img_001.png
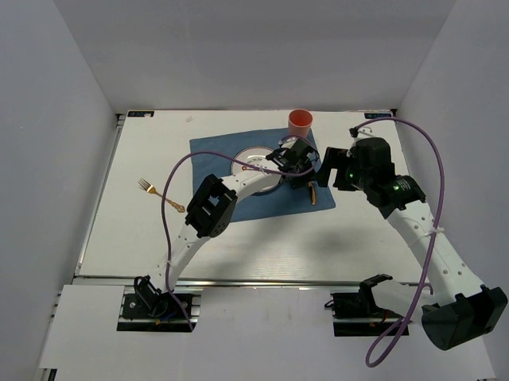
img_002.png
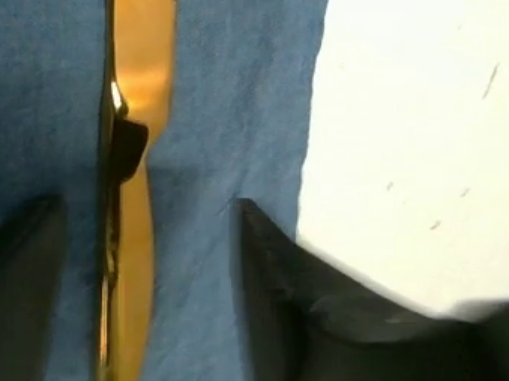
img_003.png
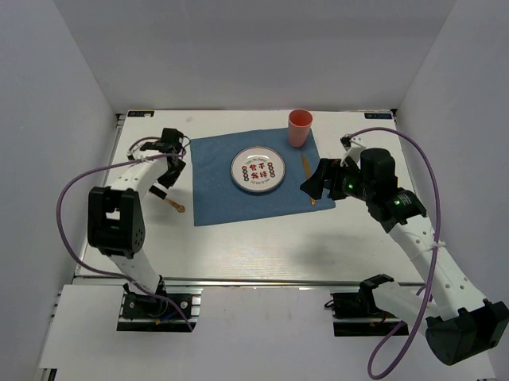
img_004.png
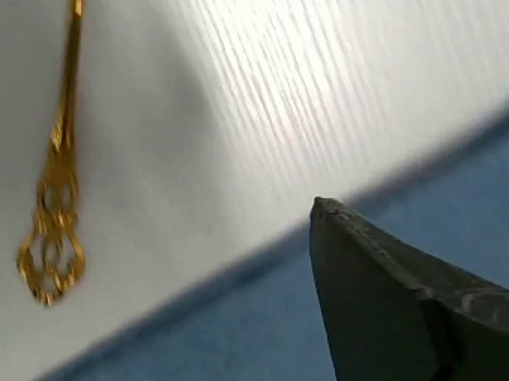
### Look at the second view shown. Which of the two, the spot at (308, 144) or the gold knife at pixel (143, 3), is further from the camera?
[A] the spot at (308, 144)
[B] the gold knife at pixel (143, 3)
A

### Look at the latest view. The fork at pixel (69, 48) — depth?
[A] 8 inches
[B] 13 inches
A

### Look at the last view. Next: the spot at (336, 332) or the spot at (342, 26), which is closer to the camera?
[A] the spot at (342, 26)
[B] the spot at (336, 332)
B

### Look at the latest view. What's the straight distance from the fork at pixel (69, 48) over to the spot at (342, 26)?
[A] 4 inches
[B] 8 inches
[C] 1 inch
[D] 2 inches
A

